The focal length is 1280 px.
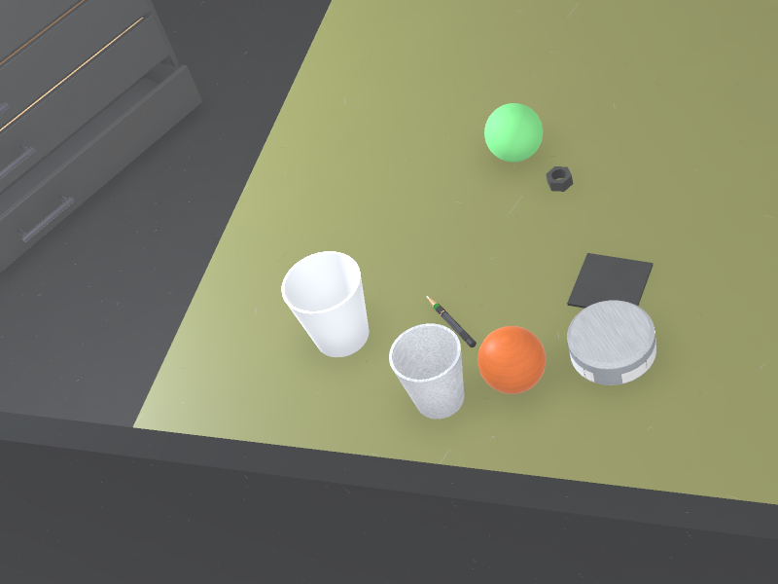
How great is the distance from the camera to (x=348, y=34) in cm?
171.3

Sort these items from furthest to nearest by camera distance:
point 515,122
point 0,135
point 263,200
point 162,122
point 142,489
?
point 162,122, point 0,135, point 263,200, point 515,122, point 142,489

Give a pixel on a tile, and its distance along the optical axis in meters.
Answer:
(609, 280), 1.334 meters

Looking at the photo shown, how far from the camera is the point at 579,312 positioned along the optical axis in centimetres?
127.9

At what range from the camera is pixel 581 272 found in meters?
1.350

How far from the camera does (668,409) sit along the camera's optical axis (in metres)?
1.220

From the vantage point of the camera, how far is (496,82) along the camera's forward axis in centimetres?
158.3

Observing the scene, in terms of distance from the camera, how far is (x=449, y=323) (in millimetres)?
1342

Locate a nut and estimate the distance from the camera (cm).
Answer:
(557, 174), 144.7 cm

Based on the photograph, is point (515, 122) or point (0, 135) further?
point (0, 135)

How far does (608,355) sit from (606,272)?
0.138 metres

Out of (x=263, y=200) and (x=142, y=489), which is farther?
(x=263, y=200)

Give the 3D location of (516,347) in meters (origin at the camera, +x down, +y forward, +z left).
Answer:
(0.053, 1.227, -0.122)

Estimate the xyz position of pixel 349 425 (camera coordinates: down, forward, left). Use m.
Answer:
(0.135, 1.293, 0.040)

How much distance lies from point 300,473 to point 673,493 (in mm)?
208

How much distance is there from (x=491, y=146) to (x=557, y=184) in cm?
8.9

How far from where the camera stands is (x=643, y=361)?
1234mm

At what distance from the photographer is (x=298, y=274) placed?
1.335m

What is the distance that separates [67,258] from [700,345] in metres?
1.557
